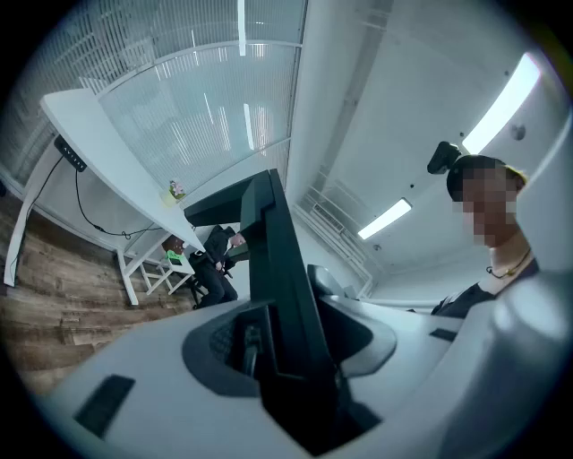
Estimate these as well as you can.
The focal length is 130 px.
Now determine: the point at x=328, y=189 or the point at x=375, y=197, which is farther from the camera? The point at x=328, y=189
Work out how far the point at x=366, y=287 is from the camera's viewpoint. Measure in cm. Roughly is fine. 269 centimeters
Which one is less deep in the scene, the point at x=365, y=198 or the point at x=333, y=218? The point at x=365, y=198
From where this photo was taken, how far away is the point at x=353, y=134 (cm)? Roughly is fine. 171 centimeters
